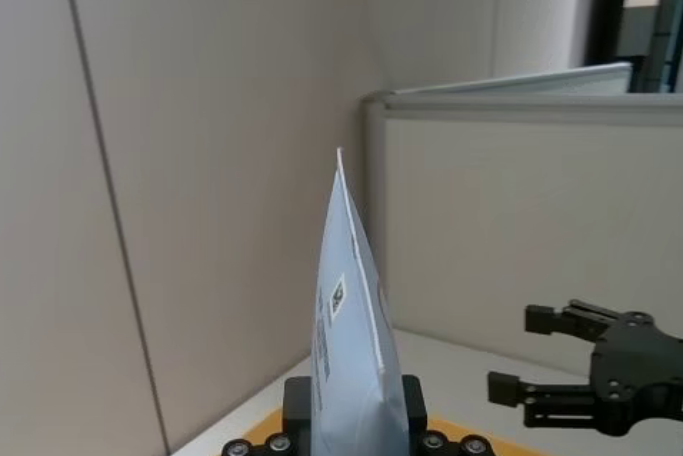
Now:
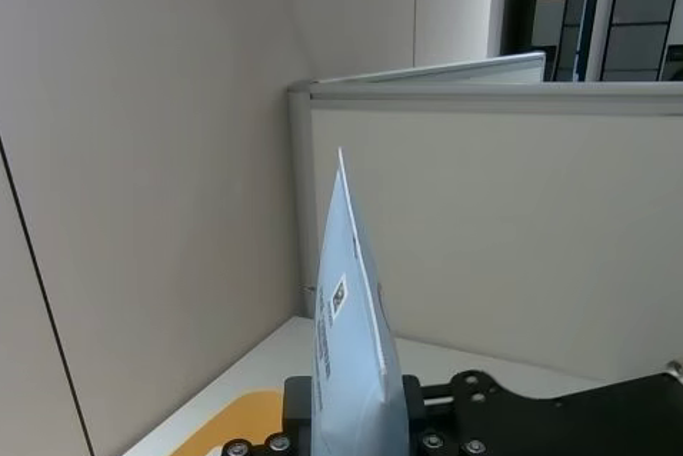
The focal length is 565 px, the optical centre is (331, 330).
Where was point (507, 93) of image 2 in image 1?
[584, 105]
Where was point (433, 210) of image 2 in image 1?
[503, 220]
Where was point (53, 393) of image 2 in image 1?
[133, 378]
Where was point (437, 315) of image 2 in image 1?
[503, 325]
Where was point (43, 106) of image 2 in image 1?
[141, 114]
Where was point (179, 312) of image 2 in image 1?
[251, 309]
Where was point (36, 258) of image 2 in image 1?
[126, 252]
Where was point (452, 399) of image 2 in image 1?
moved
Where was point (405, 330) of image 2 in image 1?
[469, 339]
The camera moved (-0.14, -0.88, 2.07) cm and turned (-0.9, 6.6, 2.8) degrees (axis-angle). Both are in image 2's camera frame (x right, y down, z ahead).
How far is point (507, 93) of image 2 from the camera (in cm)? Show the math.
In image 1: (584, 105)
Lens distortion: small
Corrected for the turn = (584, 105) rotated by (0.9, -6.6, -2.8) degrees = (500, 94)
Shift in x = 500 − 507 = -7 px, too small to triangulate
Estimated depth ≈ 66.4 cm
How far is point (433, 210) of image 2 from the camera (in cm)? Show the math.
In image 1: (503, 220)
Lens distortion: small
Corrected for the turn = (503, 220) rotated by (0.9, -6.6, -2.8) degrees = (429, 207)
Shift in x = 429 − 433 = -4 px, too small to triangulate
Estimated depth ≈ 77.4 cm
